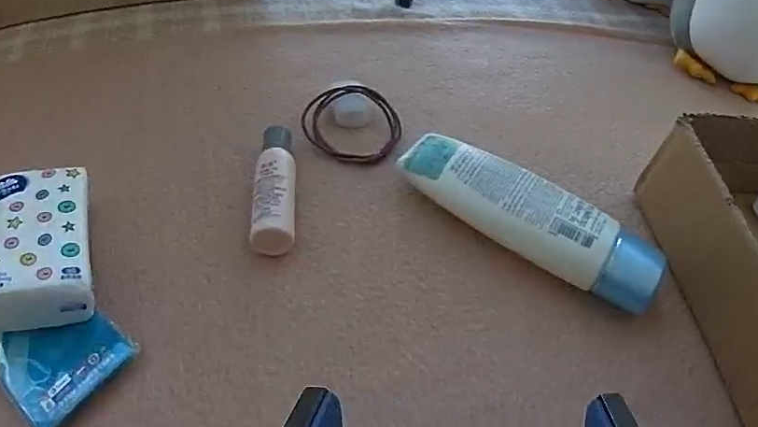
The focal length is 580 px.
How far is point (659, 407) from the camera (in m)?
0.265
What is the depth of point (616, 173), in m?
0.363
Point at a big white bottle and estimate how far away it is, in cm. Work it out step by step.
Pixel: (517, 206)
Edges: (408, 150), (658, 287)
Size in pixels = √((658 - 408)² + (287 - 150)²) = 285 px
True size ≈ 14.6 cm
Distance from the camera = focal length × true size / size in pixels = 580 × 14.6 / 285 = 29.7 cm
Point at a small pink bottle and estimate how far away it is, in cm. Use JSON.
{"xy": [273, 192], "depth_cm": 25.9}
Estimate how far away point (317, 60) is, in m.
0.357
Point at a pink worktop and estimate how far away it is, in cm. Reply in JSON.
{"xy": [460, 323], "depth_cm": 26.6}
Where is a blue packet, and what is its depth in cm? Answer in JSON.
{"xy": [60, 371], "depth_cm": 19.2}
